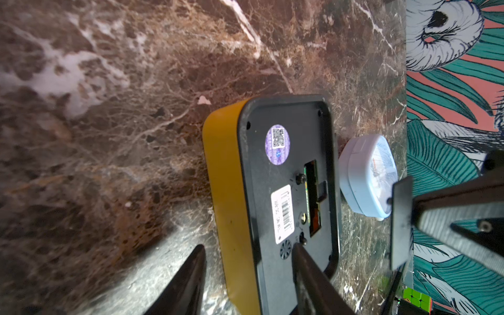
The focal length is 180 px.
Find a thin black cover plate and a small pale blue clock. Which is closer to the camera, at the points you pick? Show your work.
Thin black cover plate: at (400, 223), depth ≈ 10.0 cm
Small pale blue clock: at (365, 174), depth ≈ 20.5 cm
Depths: 10.0 < 20.5
Answer: thin black cover plate
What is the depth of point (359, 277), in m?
0.312
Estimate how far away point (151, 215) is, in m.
0.099
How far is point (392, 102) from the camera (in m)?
0.419
